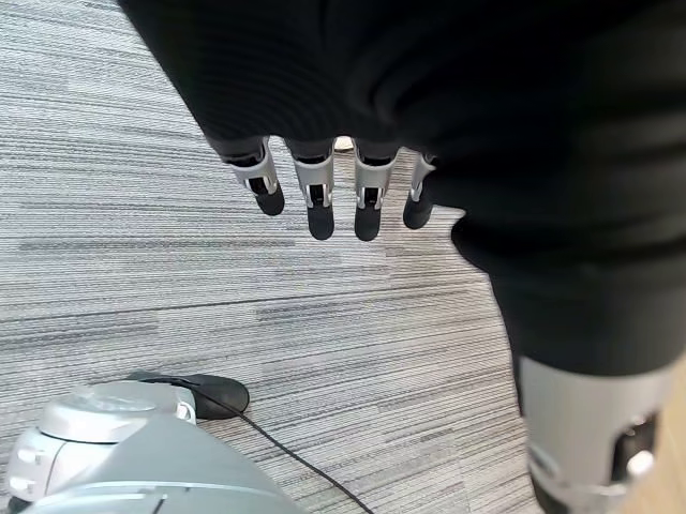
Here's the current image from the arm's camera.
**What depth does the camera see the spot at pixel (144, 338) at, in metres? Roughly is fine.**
0.51 metres

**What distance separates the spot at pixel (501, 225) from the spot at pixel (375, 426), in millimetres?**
641 millimetres

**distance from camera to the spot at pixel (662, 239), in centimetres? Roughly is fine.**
5 centimetres

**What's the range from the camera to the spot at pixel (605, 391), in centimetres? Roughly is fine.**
6 centimetres

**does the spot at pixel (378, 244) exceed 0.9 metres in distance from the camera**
no

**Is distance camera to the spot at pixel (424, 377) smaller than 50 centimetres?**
no

